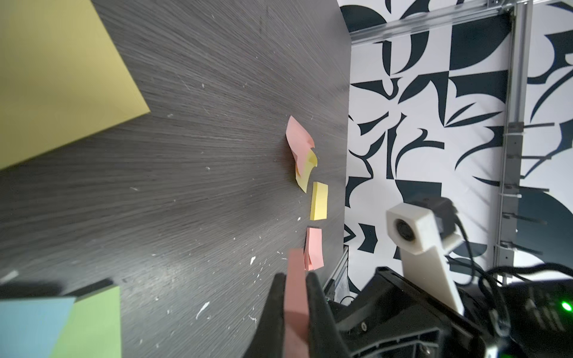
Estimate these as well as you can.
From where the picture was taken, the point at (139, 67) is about 13.3cm away.
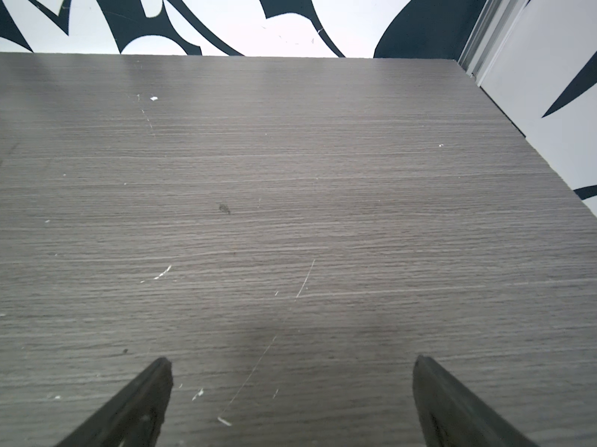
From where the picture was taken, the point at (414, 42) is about 37.9cm away.
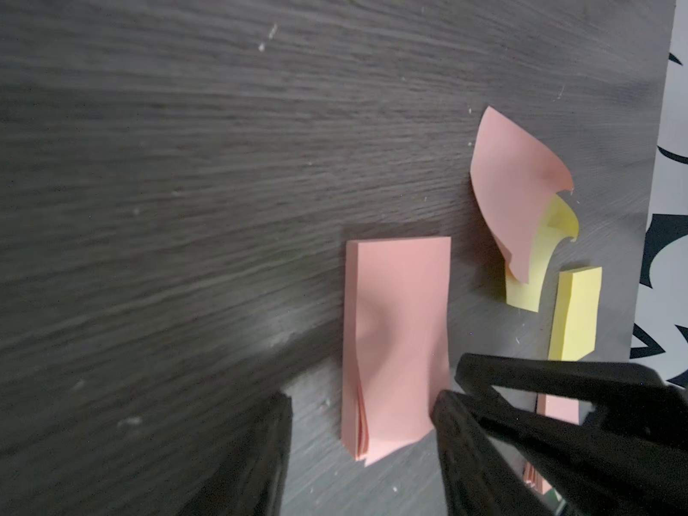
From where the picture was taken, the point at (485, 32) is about 12.6cm away.
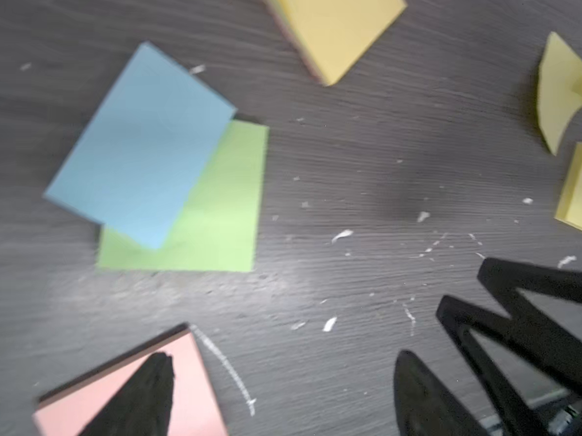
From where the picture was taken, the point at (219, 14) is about 15.9cm away.
